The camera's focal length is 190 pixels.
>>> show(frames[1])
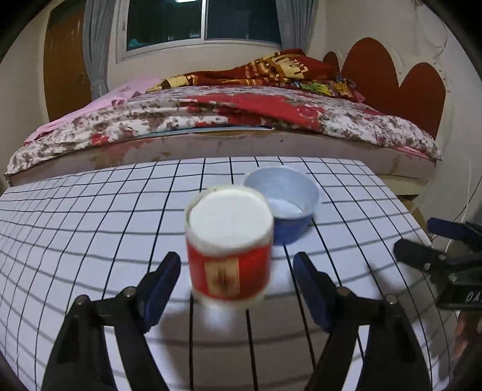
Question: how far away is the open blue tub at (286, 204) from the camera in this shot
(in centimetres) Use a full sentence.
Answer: From the lens, the open blue tub at (286, 204) is about 22 cm away.

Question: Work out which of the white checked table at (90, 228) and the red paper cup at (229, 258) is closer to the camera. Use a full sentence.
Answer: Looking at the white checked table at (90, 228) and the red paper cup at (229, 258), the camera sits closer to the red paper cup.

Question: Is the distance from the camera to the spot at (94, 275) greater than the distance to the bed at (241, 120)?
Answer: no

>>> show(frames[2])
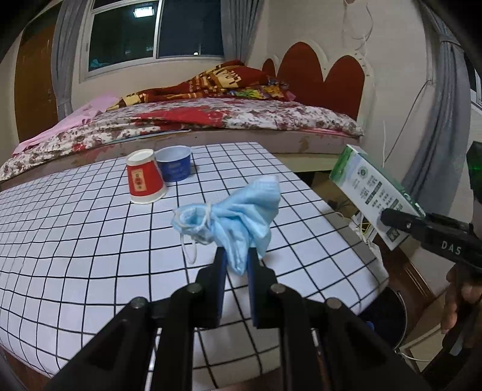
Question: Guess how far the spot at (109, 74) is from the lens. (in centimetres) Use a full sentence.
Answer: Along the camera's viewing axis, the spot at (109, 74) is 118 cm out.

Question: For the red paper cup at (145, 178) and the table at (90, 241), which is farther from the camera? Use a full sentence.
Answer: Between the red paper cup at (145, 178) and the table at (90, 241), the one lying at greater depth is the red paper cup.

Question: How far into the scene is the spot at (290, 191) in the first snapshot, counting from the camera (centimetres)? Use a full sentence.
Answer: The image puts the spot at (290, 191) in the first snapshot at a depth of 21 cm.

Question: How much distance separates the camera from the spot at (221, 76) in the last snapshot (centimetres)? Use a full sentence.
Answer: The camera is separated from the spot at (221, 76) in the last snapshot by 119 cm.

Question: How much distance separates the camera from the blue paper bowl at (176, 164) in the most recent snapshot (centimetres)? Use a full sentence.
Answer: The image puts the blue paper bowl at (176, 164) in the most recent snapshot at a depth of 33 cm.

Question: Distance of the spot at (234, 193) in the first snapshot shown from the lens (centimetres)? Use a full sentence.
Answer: The camera sees the spot at (234, 193) in the first snapshot shown at a depth of 10 cm.

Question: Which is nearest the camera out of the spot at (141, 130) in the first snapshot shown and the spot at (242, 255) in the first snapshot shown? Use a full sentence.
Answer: Looking at the spot at (141, 130) in the first snapshot shown and the spot at (242, 255) in the first snapshot shown, what sits nearer the lens is the spot at (242, 255) in the first snapshot shown.

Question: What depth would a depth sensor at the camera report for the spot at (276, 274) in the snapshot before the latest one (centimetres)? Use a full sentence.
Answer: The z-distance from the camera to the spot at (276, 274) in the snapshot before the latest one is 15 cm.

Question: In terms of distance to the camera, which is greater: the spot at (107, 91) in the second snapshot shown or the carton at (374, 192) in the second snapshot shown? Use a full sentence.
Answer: Of the two, the spot at (107, 91) in the second snapshot shown and the carton at (374, 192) in the second snapshot shown, the farther is the spot at (107, 91) in the second snapshot shown.

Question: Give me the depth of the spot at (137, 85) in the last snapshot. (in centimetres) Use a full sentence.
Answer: The spot at (137, 85) in the last snapshot sits 138 cm from the camera.

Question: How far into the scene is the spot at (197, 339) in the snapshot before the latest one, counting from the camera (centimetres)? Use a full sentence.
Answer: Seen from the camera, the spot at (197, 339) in the snapshot before the latest one lies at a depth of 11 cm.

